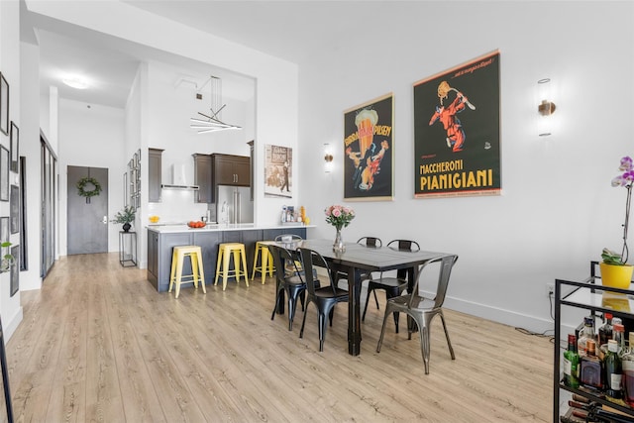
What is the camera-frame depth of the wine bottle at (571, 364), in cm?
150.4
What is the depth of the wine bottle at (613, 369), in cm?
136.3
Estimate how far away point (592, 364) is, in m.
1.430
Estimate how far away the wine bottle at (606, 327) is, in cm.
144.6
